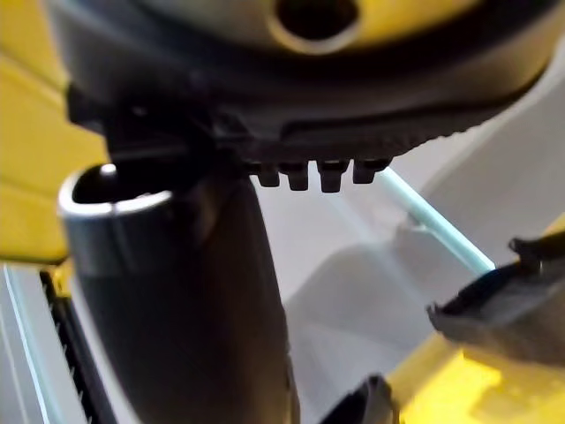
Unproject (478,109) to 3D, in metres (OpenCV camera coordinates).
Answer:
(0.041, -0.023, 0.057)

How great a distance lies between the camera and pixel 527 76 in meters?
0.055

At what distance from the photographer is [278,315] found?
7.5 centimetres

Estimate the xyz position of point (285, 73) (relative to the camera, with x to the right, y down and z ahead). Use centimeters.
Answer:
(-0.1, -2.6, 4.8)

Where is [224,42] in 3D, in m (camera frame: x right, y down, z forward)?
(-0.012, -0.032, 0.048)

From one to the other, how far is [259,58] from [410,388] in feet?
0.528

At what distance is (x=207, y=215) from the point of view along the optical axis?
0.044 m

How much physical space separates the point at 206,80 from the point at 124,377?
0.061 metres

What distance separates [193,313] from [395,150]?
0.062 meters

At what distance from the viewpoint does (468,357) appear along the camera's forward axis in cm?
13.2

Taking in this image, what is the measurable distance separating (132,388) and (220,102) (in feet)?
0.200

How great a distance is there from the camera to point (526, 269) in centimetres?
13.1

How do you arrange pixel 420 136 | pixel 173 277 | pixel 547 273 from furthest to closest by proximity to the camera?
pixel 547 273 > pixel 420 136 > pixel 173 277

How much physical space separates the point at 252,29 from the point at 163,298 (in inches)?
1.90

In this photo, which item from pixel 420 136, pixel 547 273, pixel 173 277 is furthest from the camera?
pixel 547 273

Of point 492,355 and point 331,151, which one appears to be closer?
point 331,151

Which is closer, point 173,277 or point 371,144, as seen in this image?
point 173,277

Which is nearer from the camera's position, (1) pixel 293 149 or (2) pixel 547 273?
(1) pixel 293 149

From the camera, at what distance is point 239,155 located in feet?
0.210

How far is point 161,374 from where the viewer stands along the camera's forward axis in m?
0.051

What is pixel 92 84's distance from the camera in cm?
5.2

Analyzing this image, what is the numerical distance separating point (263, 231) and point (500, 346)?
4.69 inches

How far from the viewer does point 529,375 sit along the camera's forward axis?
0.349 ft
